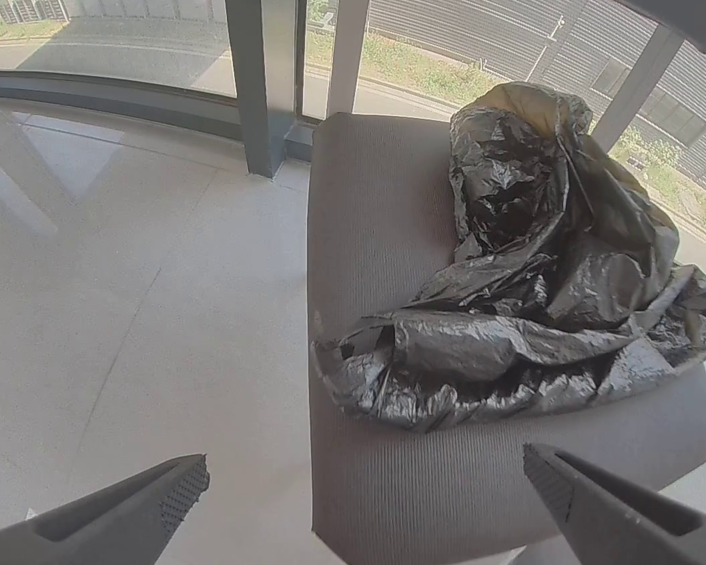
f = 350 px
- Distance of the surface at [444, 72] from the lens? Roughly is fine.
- About 60 cm
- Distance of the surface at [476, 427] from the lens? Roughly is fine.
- About 20 cm
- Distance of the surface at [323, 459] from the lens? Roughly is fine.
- About 20 cm
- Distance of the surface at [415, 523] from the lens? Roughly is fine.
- About 17 cm
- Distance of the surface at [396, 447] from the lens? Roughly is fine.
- About 19 cm
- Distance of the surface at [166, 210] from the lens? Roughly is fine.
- About 73 cm
